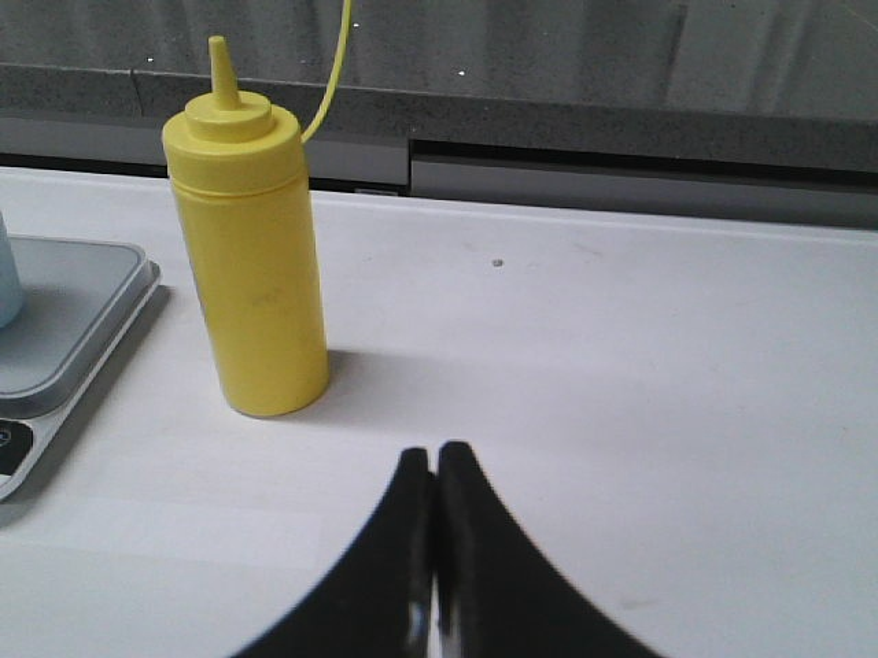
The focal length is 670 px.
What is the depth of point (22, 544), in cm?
32.2
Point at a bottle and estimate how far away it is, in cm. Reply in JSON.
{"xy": [233, 147], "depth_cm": 29.1}
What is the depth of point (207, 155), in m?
0.285
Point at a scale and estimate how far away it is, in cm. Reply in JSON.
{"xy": [87, 288], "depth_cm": 41.9}
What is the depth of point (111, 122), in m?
0.588
